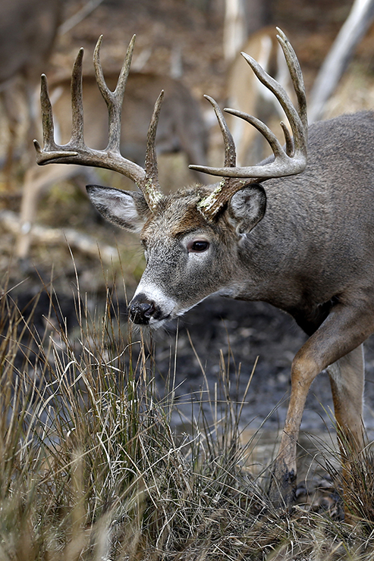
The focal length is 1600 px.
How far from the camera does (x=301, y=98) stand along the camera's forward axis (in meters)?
7.72

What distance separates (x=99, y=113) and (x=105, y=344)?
9.88 meters

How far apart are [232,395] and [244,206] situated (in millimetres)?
4386

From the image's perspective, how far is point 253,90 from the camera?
21452 mm

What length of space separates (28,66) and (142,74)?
92.1 inches

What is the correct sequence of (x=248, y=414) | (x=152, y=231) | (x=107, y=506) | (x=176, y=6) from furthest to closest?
1. (x=176, y=6)
2. (x=248, y=414)
3. (x=152, y=231)
4. (x=107, y=506)

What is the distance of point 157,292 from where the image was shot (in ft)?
26.9

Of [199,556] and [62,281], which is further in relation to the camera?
[62,281]

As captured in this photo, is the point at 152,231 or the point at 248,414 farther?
the point at 248,414

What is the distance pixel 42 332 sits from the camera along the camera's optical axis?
48.7 feet

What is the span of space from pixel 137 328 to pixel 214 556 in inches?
67.5

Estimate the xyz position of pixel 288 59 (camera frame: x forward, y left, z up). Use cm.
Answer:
(759, -48, 105)

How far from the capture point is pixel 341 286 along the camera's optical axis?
871cm

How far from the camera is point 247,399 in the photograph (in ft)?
42.4

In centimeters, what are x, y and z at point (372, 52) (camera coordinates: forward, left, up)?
(3479, -404, 496)

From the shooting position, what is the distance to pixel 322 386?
43.1 feet

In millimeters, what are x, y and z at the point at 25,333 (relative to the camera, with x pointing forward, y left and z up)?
(14995, 1513, -501)

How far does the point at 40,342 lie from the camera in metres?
8.36

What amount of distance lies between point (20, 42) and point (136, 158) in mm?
2330

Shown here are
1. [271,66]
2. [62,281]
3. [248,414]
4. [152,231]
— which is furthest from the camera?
[271,66]

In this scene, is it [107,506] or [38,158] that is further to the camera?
[38,158]

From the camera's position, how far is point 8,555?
580cm

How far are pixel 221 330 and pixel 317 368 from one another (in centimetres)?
704
